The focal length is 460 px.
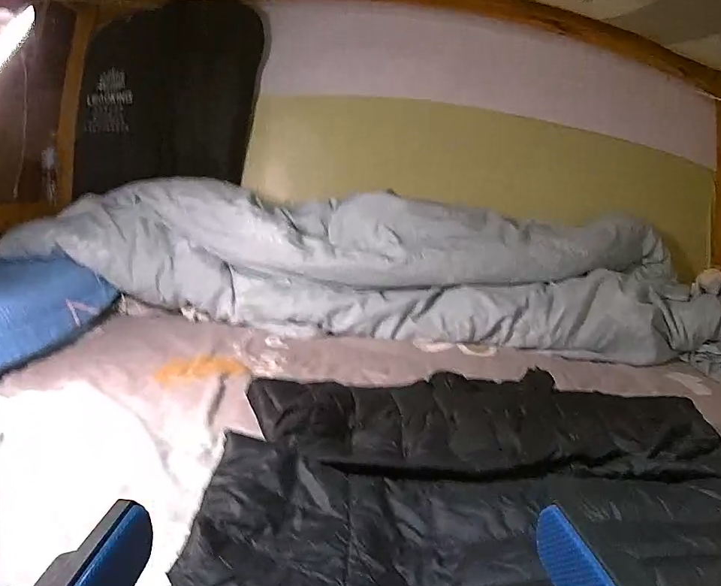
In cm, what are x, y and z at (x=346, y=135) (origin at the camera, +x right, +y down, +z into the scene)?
(-3.4, -42.2, 118.4)

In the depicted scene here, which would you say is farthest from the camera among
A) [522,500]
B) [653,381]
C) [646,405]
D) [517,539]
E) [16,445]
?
[653,381]

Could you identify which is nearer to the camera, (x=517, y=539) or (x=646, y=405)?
(x=517, y=539)

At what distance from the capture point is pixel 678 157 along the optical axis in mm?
1184

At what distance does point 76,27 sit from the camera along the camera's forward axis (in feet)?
3.44

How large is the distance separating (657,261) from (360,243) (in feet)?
2.77

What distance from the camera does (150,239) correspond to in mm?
874

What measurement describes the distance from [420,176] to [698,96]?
104.9 cm

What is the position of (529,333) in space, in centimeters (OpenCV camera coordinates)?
(31.2, 6.8, 81.3)

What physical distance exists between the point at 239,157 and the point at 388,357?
0.73 metres

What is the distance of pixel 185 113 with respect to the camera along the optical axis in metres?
1.10

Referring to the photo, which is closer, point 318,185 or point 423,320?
point 423,320

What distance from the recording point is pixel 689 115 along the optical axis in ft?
3.80

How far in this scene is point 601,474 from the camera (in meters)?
0.35

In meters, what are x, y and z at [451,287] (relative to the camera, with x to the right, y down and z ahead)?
(0.169, -0.013, 0.856)

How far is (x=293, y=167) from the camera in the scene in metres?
1.20

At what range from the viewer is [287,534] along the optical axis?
0.770ft

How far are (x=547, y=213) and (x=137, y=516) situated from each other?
4.223 ft

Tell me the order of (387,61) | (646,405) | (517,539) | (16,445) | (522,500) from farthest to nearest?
(387,61)
(646,405)
(16,445)
(522,500)
(517,539)

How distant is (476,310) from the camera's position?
822 millimetres

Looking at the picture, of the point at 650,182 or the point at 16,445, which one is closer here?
the point at 16,445

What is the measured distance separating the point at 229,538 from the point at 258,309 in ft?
2.09

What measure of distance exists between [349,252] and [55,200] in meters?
0.94
